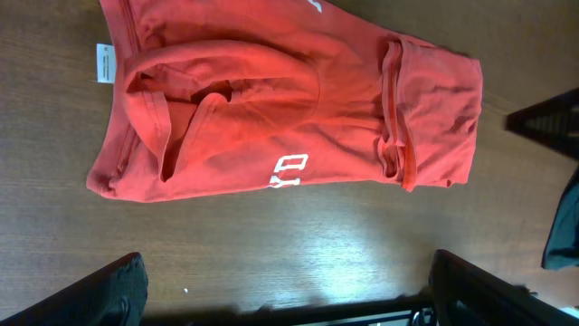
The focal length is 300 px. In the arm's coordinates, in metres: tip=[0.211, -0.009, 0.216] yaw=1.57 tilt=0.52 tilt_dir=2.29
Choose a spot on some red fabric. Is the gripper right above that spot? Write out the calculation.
Red fabric: pixel (260, 81)
Going straight down, the gripper lands at: (203, 172)
Offset right in the picture: about 0.056 m
Offset up in the picture: about 0.091 m
Picture right, in the arm's axes = (cos(yaw), sin(yaw)) = (cos(1.57), sin(1.57)) = (0.001, 1.000)
Picture up, in the arm's axes = (-sin(yaw), cos(yaw)) = (-1.000, 0.001)
Move = offset right * picture right + offset up * picture up = 0.056 * (0.001, 1.000) + 0.091 * (-1.000, 0.001) = (-0.091, 0.056) m
Target = tip + move = (0.211, -0.009) + (-0.091, 0.056) = (0.120, 0.047) m
Distance to move = sqrt((-0.091)^2 + 0.056^2) = 0.107 m
Lined up (within 0.02 m)? 0.107 >= 0.02, so no
